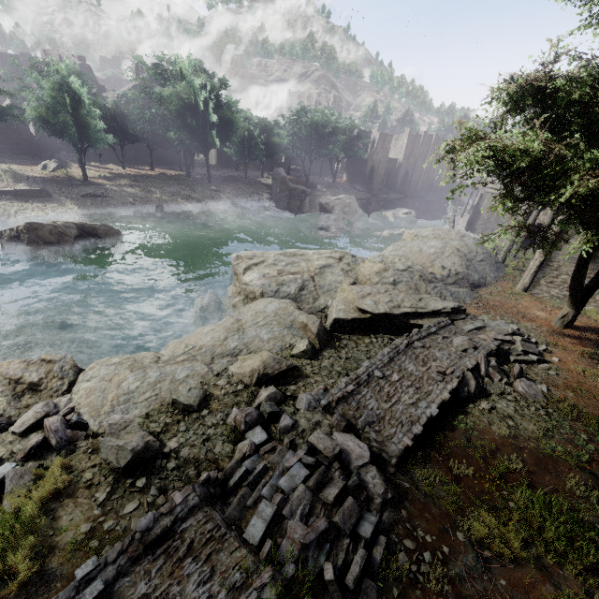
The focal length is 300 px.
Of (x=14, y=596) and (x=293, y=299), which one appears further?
(x=293, y=299)

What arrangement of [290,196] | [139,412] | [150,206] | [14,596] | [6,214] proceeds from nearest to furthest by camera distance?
1. [14,596]
2. [139,412]
3. [6,214]
4. [150,206]
5. [290,196]

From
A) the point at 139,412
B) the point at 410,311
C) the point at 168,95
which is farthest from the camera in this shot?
the point at 168,95

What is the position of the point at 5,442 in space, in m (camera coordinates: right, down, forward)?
(-6.17, 2.99, 6.28)

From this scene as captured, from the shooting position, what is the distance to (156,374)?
26.7 feet

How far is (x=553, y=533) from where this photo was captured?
4.68 metres

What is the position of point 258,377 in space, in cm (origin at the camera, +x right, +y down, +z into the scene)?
(-108, 207, 792)

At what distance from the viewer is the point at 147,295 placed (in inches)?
643

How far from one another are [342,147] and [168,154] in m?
30.6

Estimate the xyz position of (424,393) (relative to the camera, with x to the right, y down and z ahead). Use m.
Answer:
(3.19, 2.40, 7.64)

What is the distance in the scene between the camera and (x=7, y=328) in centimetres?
1205

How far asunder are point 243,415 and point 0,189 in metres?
28.7

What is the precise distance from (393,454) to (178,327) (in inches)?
480

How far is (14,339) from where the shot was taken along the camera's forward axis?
11398 millimetres

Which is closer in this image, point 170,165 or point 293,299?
point 293,299

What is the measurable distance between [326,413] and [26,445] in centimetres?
617

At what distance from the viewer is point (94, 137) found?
25.4m

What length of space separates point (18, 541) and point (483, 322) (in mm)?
14279

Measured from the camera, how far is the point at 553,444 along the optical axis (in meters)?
6.67

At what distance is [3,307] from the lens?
1335 cm

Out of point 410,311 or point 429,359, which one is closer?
point 429,359

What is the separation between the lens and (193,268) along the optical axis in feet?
66.2

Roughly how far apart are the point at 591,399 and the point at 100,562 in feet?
39.2
